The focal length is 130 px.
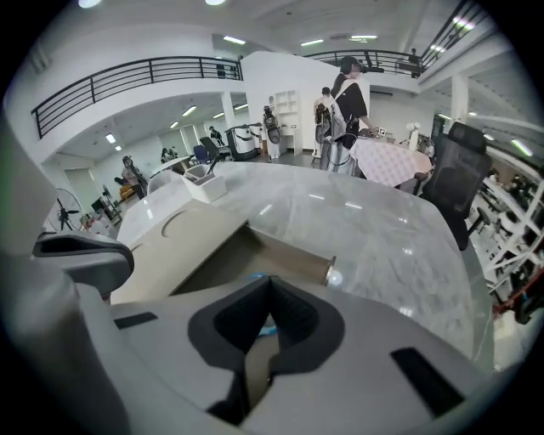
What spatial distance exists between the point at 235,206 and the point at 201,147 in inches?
139.98

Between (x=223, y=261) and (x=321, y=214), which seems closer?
(x=223, y=261)

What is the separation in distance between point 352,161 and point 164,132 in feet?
27.945

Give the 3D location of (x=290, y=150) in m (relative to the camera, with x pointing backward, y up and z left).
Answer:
(-4.051, 2.147, -0.570)

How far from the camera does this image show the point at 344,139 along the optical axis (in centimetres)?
106.5

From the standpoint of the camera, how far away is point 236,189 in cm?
39.8

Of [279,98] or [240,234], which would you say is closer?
[240,234]

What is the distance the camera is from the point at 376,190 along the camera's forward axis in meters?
0.294

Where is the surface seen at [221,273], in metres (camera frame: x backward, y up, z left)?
(-0.173, -0.088, 0.077)

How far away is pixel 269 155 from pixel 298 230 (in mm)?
3994

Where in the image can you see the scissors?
(266, 330)

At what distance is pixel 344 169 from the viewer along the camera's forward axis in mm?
1267

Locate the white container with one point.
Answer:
(204, 182)

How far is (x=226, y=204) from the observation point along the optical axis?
1.098 feet

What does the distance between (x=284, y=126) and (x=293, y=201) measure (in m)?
4.235

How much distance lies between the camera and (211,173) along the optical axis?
37.6cm

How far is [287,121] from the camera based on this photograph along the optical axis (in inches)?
132.81

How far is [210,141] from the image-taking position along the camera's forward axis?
246.6 cm

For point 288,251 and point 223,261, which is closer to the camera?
point 288,251
